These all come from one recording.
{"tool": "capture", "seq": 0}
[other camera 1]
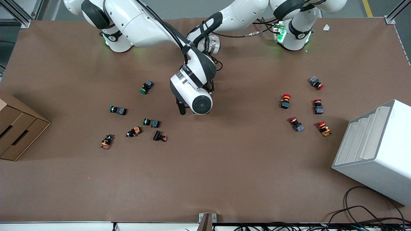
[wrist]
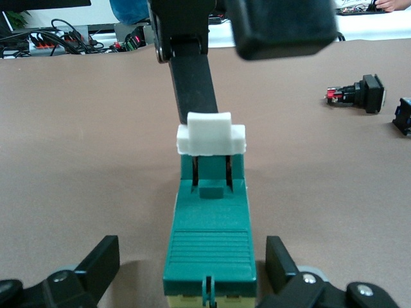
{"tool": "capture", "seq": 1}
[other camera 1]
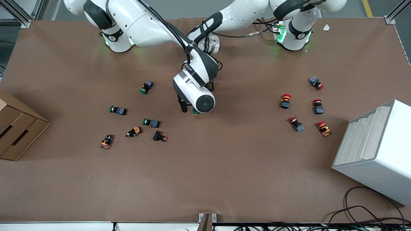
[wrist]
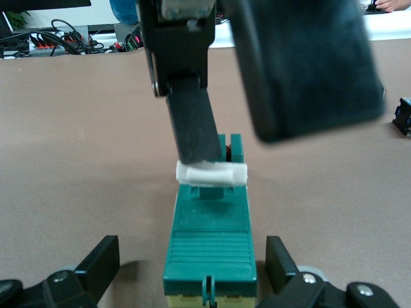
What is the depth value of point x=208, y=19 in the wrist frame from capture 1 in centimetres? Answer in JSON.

{"estimate_cm": 12.1}

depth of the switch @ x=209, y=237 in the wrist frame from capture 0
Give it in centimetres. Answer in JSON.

{"estimate_cm": 12.7}

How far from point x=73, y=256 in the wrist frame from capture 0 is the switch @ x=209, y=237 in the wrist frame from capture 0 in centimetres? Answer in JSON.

{"estimate_cm": 9.3}

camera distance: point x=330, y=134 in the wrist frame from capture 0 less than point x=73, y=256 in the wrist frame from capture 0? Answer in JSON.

{"estimate": false}

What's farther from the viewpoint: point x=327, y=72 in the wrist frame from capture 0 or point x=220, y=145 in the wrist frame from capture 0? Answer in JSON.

{"estimate": "point x=327, y=72 in the wrist frame from capture 0"}

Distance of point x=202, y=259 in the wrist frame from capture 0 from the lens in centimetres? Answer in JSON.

{"estimate_cm": 11.8}

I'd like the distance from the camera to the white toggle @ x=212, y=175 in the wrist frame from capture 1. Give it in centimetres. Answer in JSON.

{"estimate_cm": 12.7}

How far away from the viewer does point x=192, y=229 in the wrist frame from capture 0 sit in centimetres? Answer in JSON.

{"estimate_cm": 13.1}

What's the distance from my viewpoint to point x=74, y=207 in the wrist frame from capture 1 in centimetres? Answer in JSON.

{"estimate_cm": 19.2}

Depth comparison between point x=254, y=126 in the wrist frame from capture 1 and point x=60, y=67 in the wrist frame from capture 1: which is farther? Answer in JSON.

{"estimate": "point x=60, y=67 in the wrist frame from capture 1"}

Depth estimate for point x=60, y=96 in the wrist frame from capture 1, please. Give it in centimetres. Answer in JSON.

{"estimate_cm": 39.9}

